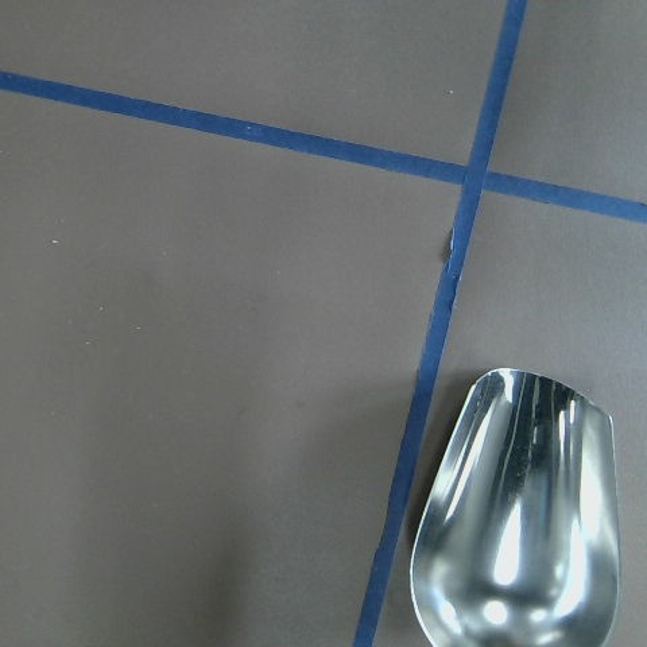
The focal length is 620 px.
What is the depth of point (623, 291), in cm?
32.5
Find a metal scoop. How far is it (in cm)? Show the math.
Position in the image: (518, 527)
Opposite edges: (425, 507), (618, 507)
Apparent size = 618 - 425 = 193 px
Actual size: about 9.6 cm
Distance from the camera = focal length * actual size / apparent size = 620 * 9.6 / 193 = 30.8 cm
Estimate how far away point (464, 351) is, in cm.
33.1
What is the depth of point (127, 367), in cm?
34.3
